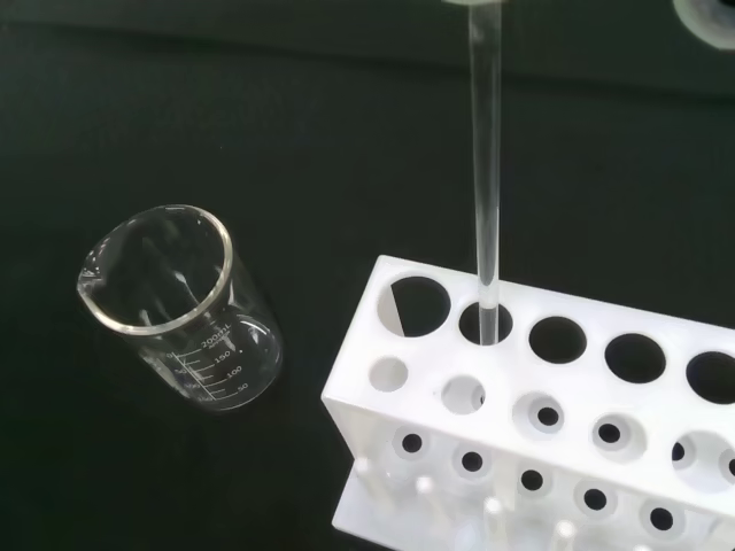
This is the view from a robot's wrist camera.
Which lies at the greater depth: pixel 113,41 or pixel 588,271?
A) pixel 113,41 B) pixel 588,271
A
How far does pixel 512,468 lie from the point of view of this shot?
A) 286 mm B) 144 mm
A
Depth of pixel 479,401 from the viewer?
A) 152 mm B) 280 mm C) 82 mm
B
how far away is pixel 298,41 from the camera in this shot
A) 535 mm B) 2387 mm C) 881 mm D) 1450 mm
A
